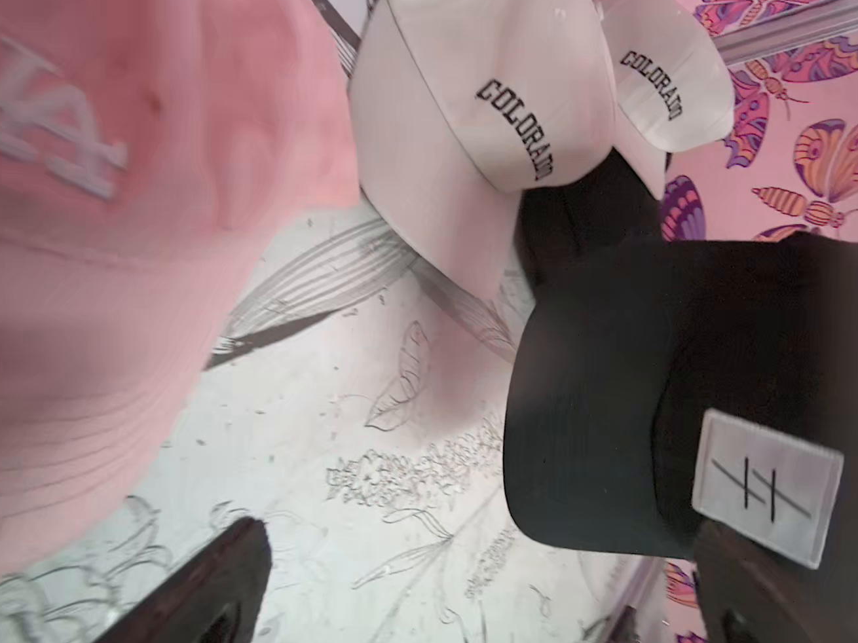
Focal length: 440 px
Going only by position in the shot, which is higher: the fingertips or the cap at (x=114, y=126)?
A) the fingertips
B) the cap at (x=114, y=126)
B
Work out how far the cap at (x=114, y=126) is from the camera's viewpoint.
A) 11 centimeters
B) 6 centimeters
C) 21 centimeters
A
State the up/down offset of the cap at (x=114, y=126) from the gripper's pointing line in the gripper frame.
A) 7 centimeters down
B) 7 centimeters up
B
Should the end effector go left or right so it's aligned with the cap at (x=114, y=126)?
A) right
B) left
B
